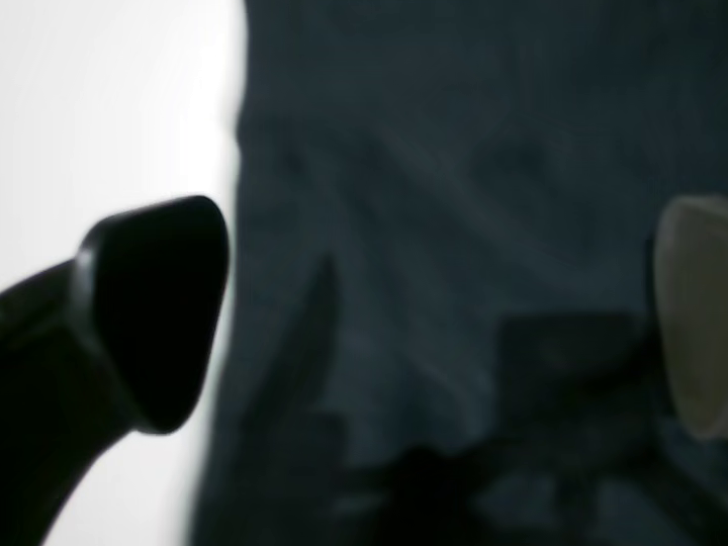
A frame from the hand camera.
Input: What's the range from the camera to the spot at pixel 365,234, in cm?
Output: About 17 cm.
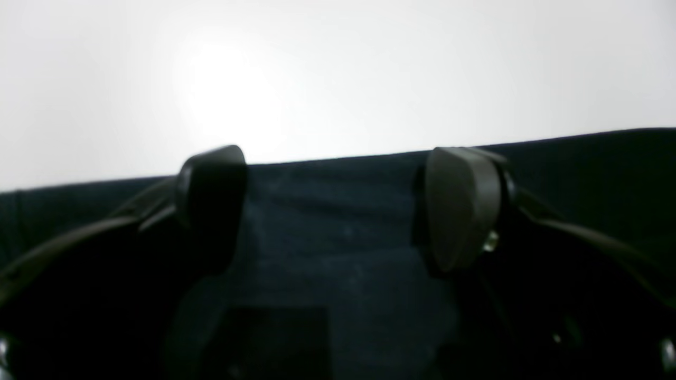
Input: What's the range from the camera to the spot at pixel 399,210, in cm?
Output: About 10 cm.
